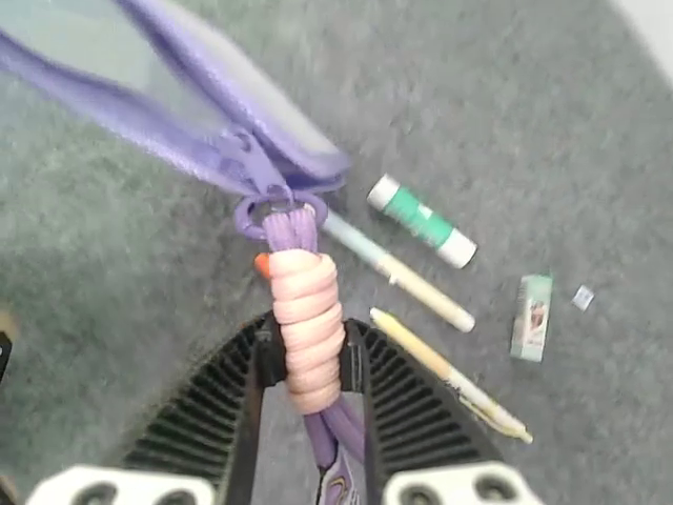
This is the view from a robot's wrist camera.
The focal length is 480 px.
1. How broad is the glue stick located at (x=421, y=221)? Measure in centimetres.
approx. 2.1 cm
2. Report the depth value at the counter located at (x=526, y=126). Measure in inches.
approx. 14.6 in
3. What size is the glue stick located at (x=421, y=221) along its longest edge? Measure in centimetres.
approx. 8.6 cm
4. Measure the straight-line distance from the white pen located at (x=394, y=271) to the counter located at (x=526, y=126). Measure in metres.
approx. 0.158 m
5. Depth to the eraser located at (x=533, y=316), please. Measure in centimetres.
approx. 33.6 cm
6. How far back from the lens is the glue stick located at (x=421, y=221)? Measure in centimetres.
approx. 33.8 cm
